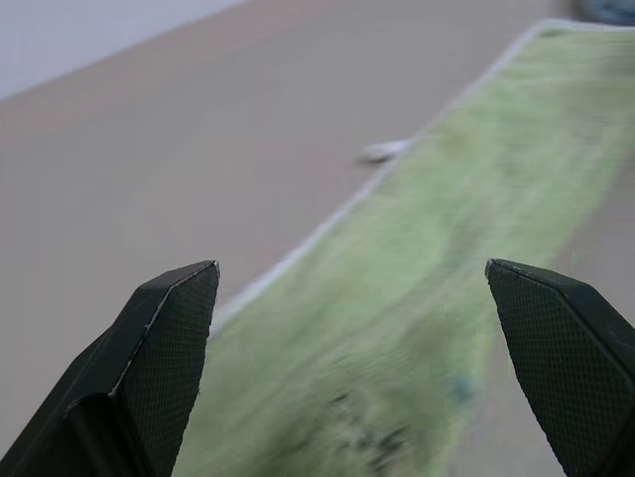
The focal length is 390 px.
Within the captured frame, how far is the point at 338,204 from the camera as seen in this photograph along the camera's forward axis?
234 millimetres

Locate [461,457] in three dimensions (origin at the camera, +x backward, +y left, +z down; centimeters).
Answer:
(-12.8, -4.8, 7.2)

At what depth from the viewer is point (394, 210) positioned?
0.22 metres

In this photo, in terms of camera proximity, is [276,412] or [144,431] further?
[276,412]

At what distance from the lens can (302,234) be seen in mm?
221

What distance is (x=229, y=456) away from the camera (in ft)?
0.46

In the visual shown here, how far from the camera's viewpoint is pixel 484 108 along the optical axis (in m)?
0.28

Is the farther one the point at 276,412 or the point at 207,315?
the point at 276,412

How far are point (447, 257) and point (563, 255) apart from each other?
0.174 ft

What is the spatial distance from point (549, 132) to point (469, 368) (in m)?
0.18

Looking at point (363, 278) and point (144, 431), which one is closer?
point (144, 431)

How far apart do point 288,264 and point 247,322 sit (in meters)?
0.04

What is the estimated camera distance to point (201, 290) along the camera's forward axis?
0.309 ft

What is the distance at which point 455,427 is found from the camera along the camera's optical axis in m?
0.13

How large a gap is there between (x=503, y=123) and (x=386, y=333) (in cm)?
18.2

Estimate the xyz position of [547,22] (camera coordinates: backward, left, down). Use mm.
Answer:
(-380, -226, -214)

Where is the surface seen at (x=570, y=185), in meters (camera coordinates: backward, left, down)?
(-0.211, -0.137, -0.030)

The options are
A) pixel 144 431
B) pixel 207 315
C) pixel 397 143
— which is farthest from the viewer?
pixel 397 143

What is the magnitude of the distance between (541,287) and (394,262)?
10.9 cm

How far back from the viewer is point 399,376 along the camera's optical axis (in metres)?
0.14

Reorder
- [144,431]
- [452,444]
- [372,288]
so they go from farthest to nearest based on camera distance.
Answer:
[372,288], [452,444], [144,431]

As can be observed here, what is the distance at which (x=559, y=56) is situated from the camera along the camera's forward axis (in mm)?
325

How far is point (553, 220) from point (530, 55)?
0.22m
